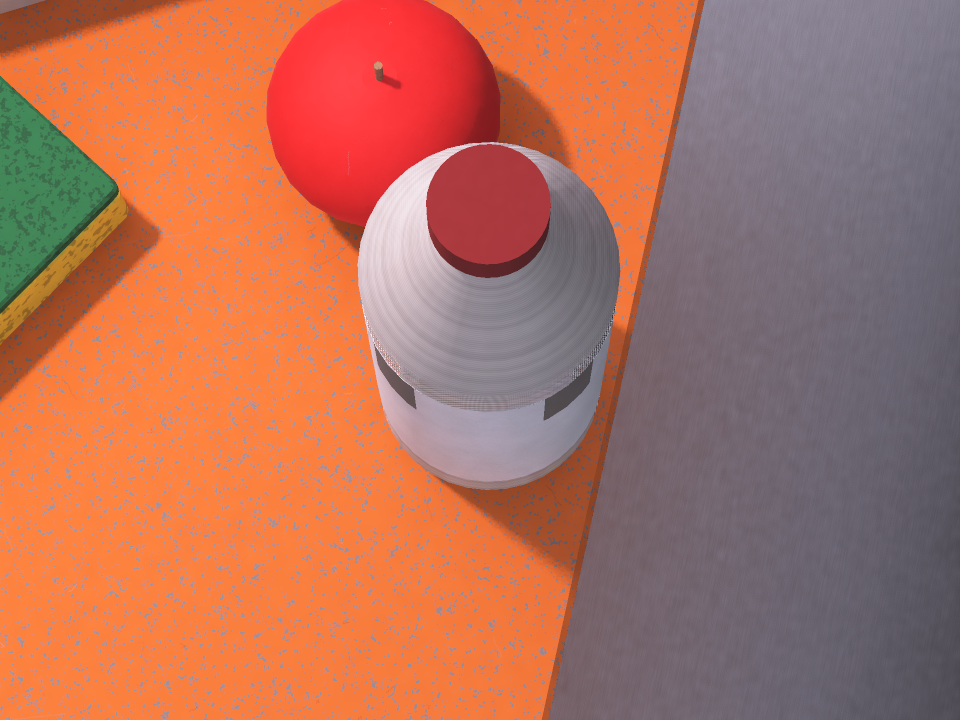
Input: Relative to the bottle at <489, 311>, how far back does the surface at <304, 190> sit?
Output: ~14.2cm
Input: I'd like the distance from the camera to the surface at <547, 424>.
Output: ~76.1cm
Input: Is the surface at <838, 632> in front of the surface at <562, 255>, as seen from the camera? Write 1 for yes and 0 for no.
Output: 0
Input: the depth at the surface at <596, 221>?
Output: ~70.6cm
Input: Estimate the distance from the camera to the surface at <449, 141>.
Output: ~80.7cm
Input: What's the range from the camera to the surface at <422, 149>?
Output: ~80.3cm
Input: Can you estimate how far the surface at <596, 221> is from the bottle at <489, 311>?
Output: ~4.5cm
